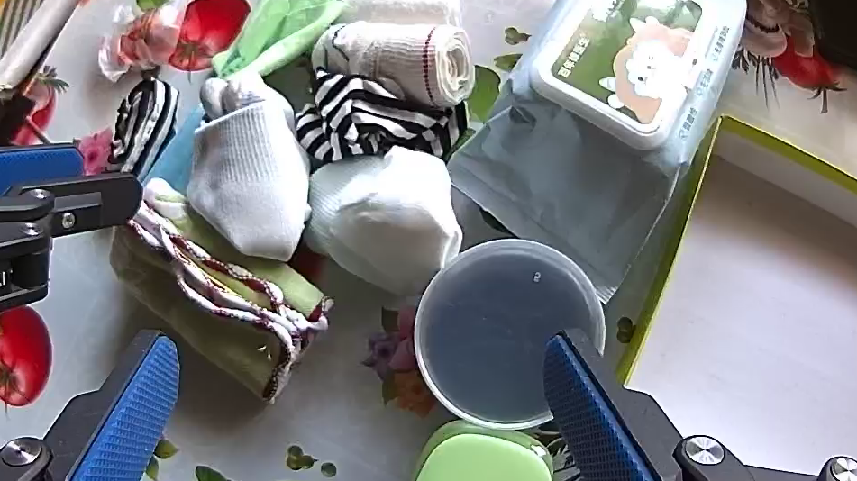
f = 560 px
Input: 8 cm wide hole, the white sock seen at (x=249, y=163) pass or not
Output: yes
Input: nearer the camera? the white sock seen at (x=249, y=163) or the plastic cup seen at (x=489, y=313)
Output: the plastic cup
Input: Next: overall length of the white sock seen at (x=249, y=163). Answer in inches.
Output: approx. 3.1 in
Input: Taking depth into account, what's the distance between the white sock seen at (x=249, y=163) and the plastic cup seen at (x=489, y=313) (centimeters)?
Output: approx. 12.0 cm
